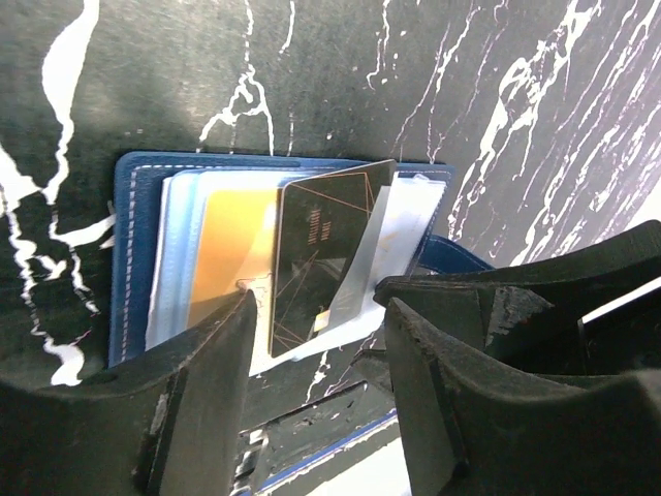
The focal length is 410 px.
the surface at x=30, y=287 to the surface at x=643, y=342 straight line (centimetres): 21
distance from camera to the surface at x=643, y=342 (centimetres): 15
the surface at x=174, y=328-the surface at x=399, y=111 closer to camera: surface at x=174, y=328
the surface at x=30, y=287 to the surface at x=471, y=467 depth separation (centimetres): 4
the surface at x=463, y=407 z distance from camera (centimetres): 7
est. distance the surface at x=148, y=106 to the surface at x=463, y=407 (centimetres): 10
